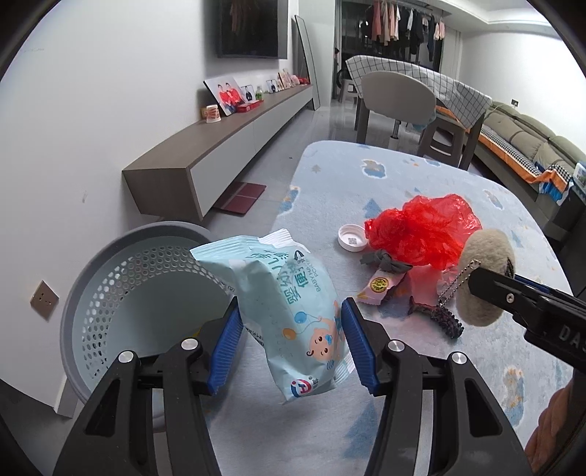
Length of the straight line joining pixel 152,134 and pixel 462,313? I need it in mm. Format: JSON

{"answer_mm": 1023}

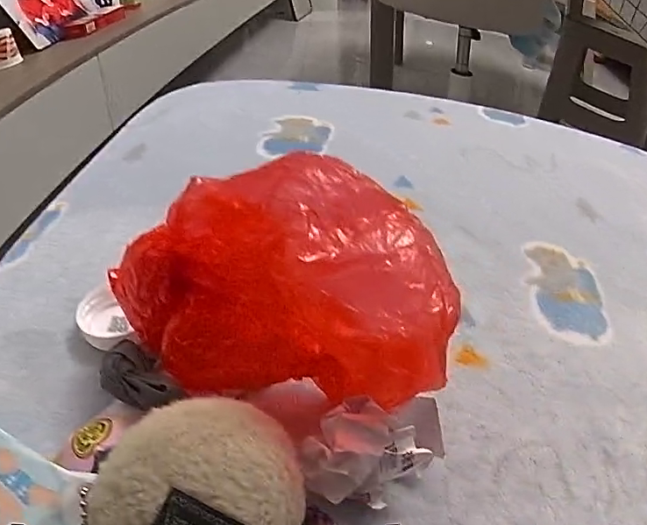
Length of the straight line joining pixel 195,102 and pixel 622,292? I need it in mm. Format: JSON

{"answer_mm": 393}

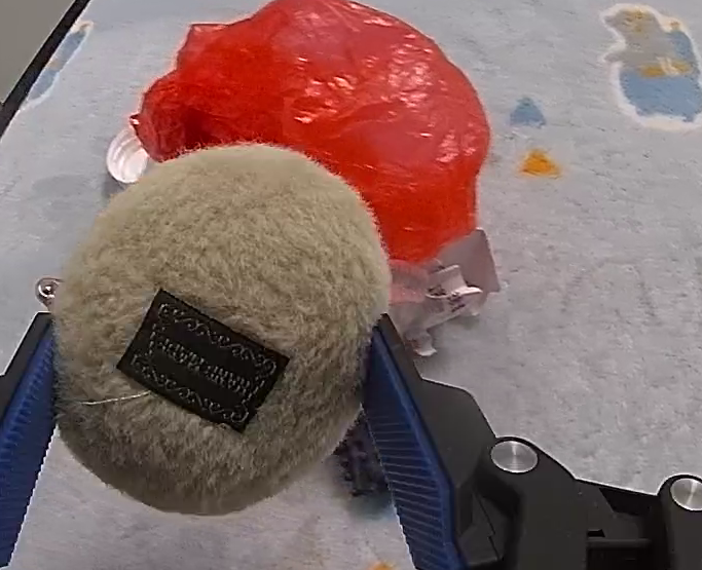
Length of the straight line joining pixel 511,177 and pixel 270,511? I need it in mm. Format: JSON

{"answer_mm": 158}

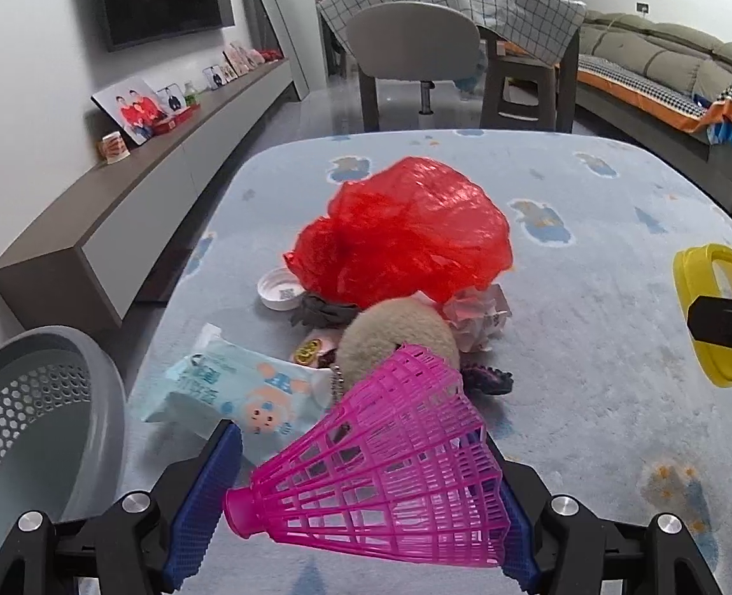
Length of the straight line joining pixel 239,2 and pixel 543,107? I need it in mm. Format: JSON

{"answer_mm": 2364}

